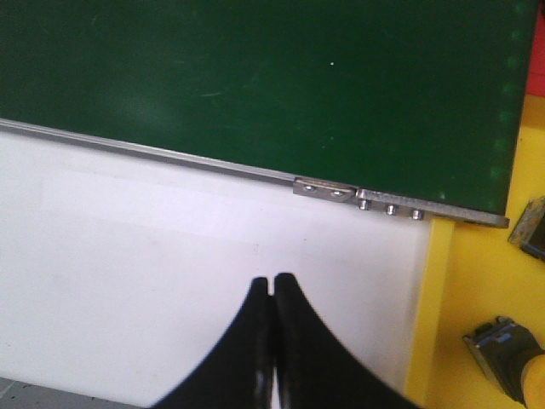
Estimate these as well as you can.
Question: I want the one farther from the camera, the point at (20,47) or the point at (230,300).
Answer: point at (230,300)

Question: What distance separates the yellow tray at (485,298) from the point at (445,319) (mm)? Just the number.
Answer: 30

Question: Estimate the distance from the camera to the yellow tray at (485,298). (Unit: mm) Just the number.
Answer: 279

